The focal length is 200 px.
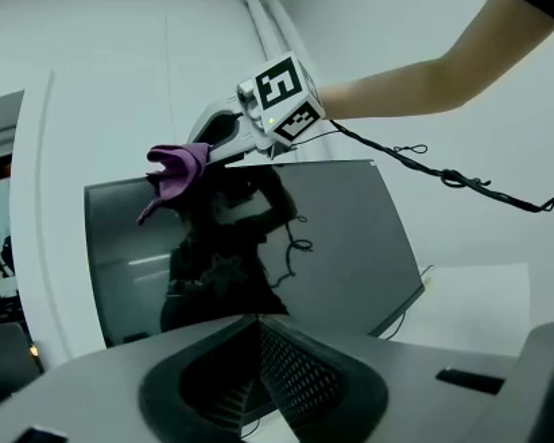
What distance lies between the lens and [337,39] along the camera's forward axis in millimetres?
892

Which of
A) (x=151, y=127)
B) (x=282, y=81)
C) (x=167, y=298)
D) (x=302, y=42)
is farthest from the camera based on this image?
(x=302, y=42)

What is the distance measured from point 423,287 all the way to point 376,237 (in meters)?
0.211

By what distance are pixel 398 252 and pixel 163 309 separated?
479 millimetres

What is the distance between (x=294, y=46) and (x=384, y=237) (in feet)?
4.159

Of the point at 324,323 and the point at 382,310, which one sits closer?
the point at 324,323

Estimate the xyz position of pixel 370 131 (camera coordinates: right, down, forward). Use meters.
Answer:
(0.464, -0.441, 0.912)

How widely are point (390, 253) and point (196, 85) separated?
91.9cm

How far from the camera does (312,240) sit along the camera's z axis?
13.51 inches

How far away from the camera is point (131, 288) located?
0.208 meters

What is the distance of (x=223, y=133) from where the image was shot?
0.929 feet

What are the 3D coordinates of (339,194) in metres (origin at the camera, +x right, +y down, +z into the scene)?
(0.127, -0.055, 0.408)

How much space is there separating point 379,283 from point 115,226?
462 mm

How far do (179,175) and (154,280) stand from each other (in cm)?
14.0

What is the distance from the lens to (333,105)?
0.862 ft

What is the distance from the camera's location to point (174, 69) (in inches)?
26.43

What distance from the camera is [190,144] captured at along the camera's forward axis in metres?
0.250

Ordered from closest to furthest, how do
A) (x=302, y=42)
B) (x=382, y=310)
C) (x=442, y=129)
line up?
(x=382, y=310)
(x=442, y=129)
(x=302, y=42)

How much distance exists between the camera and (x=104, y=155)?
0.511 meters

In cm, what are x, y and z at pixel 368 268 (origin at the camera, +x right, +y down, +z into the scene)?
(18.1, 9.4, 38.3)

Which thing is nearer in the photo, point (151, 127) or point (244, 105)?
point (244, 105)

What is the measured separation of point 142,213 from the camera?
0.237m

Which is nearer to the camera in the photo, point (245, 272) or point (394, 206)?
point (245, 272)
